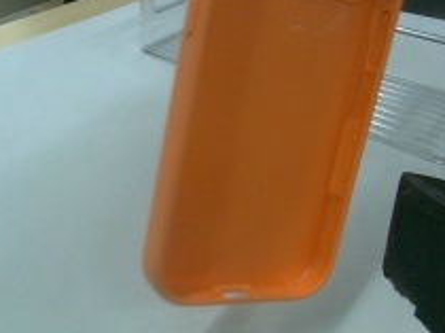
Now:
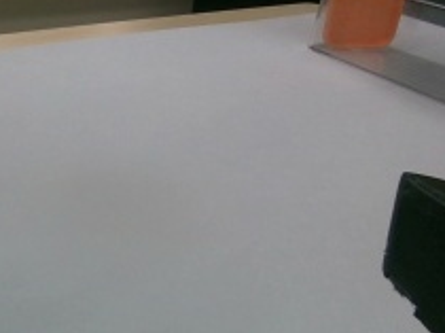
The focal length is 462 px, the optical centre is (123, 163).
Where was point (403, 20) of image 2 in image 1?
hidden
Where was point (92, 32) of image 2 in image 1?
out of view
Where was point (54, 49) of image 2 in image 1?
out of view
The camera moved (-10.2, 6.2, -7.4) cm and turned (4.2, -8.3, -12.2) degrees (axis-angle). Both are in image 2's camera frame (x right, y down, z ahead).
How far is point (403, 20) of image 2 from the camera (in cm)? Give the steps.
Same point in image 1: hidden, so can't triangulate
Estimated depth ≈ 39.1 cm
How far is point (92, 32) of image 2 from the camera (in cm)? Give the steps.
Same point in image 1: out of view, so can't triangulate
Estimated depth ≈ 53.8 cm
